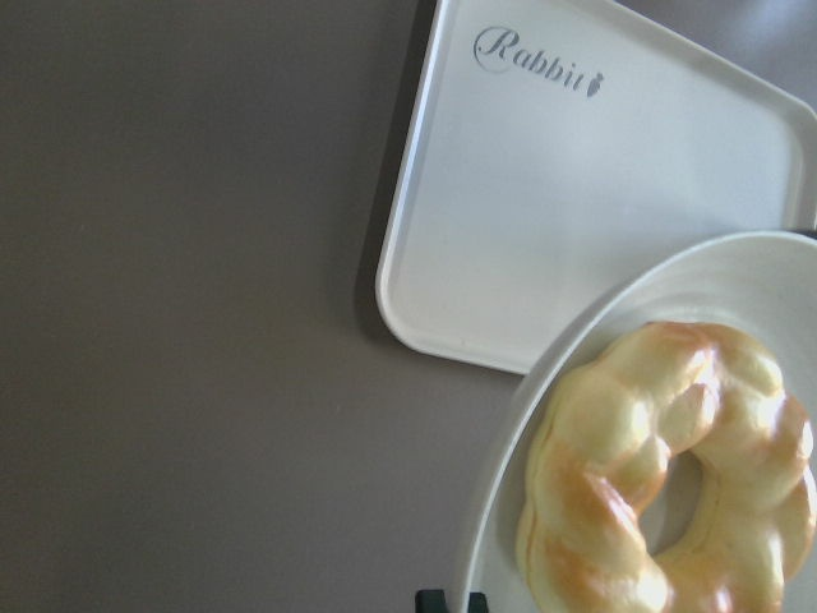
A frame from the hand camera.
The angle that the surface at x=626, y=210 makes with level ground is 1°.
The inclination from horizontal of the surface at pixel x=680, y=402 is 1°.
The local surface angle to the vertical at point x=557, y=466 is 17°.
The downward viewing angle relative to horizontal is 69°.
